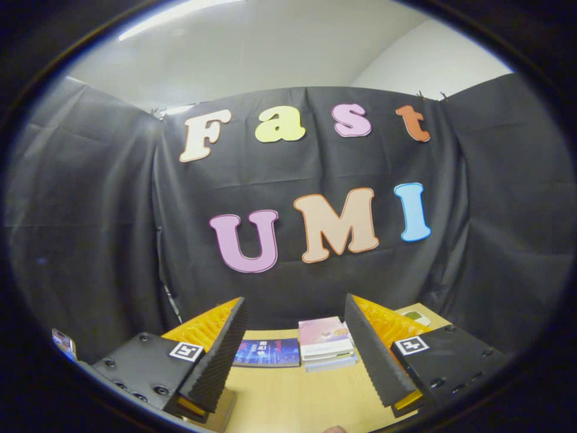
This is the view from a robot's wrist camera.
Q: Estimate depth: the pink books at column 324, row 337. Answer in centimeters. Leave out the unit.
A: 51.4
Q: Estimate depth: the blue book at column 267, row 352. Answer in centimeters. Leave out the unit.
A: 51.3
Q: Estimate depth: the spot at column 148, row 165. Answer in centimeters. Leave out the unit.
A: 83.1
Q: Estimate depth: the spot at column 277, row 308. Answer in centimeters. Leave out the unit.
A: 83.8
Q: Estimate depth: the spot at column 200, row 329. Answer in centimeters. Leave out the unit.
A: 8.2
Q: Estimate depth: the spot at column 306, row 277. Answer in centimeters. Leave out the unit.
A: 84.4
